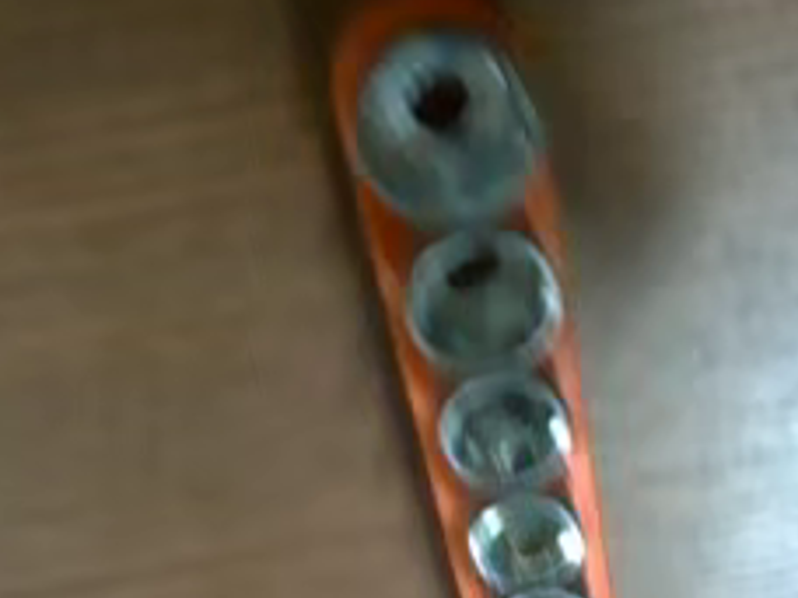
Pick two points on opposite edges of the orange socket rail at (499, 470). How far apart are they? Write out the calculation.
Physical span ≈ 1.7 cm
Opposite edges: (431, 487), (591, 449)
Span in pixels = √((591 - 431)² + (487 - 449)²) = 164 px
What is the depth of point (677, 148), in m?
0.117
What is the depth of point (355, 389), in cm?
12.7
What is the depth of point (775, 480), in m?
0.136
